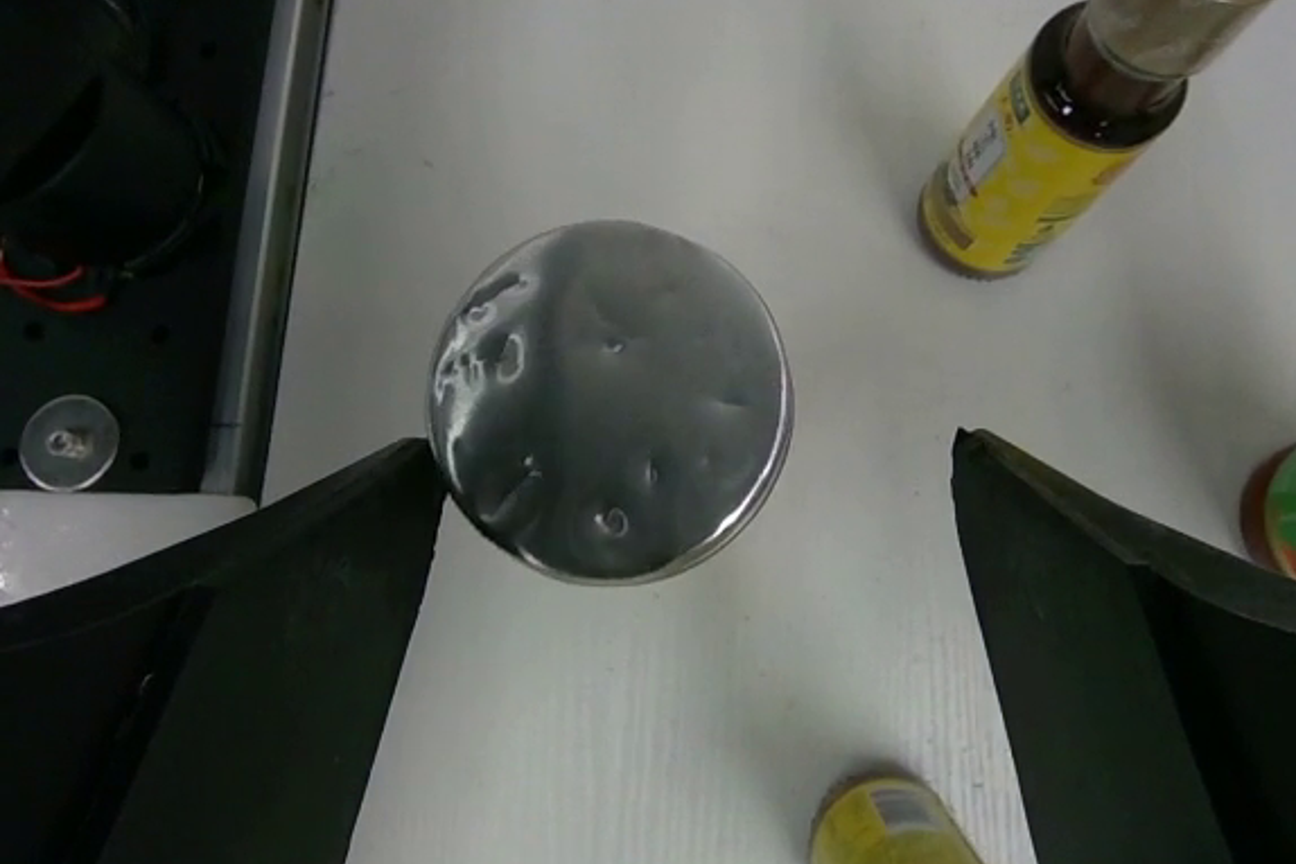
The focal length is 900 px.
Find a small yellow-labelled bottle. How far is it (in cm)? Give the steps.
Location: (1096, 86)
Opposite edges: (1048, 21), (1166, 126)
Apparent size = √((1166 - 1048)² + (126 - 21)²) = 158 px
Actual size ≈ 3.5 cm
Depth = focal length · actual size / apparent size = 900 · 3.5 / 158 = 19.9 cm
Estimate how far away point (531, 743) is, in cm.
26.3
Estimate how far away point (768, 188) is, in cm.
30.3
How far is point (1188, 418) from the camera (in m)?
0.288
